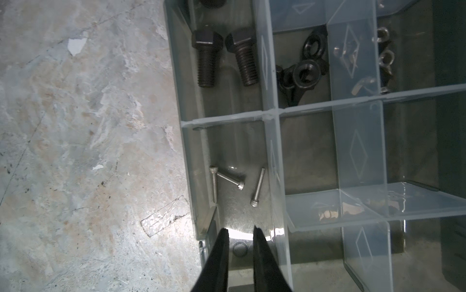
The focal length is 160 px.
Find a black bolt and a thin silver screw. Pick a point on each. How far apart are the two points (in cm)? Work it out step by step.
Black bolt: at (240, 41), depth ~ 13.4 cm
Thin silver screw: at (214, 168), depth ~ 15.9 cm
Offset in the image plane ~ 10.4 cm
Depth offset = 15.9 - 13.4 = 2.5 cm
Straight-line distance = sqrt(offset in the image plane**2 + depth offset**2) = sqrt(10.4**2 + 2.5**2) = 10.7 cm
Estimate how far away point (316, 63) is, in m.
0.12
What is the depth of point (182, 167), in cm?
16.7
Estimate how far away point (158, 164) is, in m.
0.17
